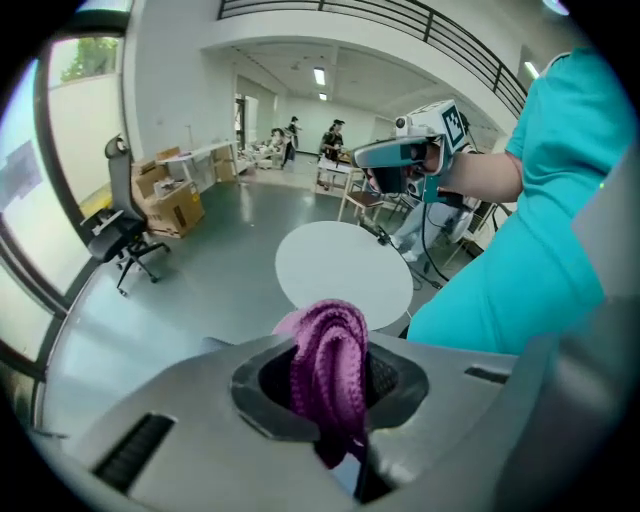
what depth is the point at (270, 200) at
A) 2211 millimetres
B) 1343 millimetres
A) 2211 millimetres
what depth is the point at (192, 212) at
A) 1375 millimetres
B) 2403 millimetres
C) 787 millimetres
A) 1375 millimetres
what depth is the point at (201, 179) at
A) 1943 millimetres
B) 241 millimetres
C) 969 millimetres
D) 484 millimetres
A) 1943 millimetres
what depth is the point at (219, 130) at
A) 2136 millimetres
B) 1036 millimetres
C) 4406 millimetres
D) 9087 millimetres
A) 2136 millimetres
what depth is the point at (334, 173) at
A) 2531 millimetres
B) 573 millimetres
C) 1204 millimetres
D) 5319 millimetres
A) 2531 millimetres
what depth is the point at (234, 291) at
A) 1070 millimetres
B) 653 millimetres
A) 1070 millimetres
